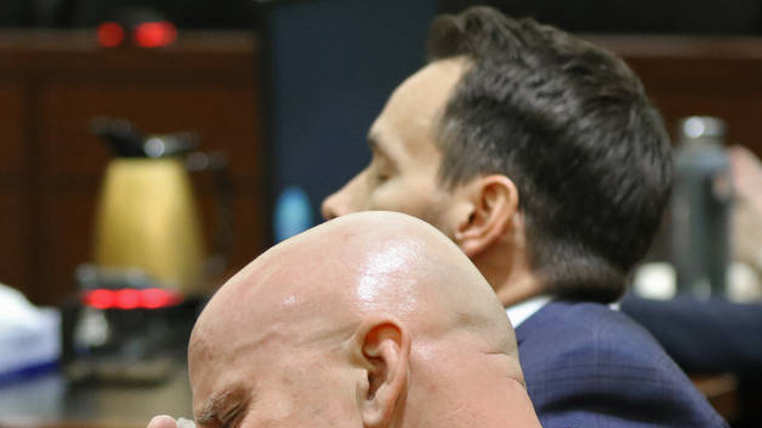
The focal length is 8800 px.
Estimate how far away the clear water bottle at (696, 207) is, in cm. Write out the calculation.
Edge pixels: (700, 116), (699, 298)
Real span ≈ 15.5 cm
Span in pixels = √((700 − 699)² + (298 − 116)²) = 182 px
Depth = focal length × real span / span in pixels = 8800 × 15.5 / 182 = 749.5 cm
